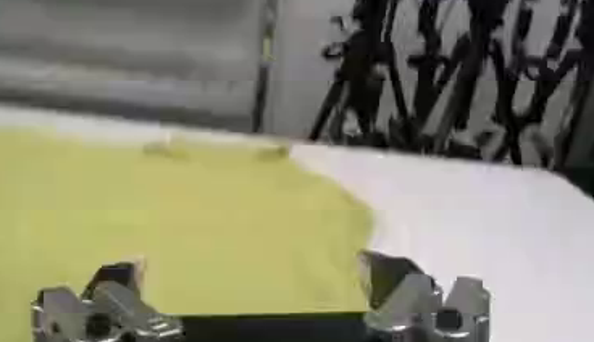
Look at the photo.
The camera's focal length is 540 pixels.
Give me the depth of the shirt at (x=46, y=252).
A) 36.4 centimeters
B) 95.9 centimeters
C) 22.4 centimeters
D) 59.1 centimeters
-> A) 36.4 centimeters
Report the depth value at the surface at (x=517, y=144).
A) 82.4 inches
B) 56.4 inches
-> B) 56.4 inches
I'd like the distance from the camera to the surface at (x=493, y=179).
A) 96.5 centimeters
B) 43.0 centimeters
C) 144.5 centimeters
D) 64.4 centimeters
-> D) 64.4 centimeters
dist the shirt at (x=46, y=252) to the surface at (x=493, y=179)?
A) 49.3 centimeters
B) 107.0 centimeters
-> A) 49.3 centimeters
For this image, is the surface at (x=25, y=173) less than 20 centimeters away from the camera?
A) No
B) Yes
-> A) No
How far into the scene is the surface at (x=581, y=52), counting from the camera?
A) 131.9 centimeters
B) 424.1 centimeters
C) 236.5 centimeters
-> A) 131.9 centimeters
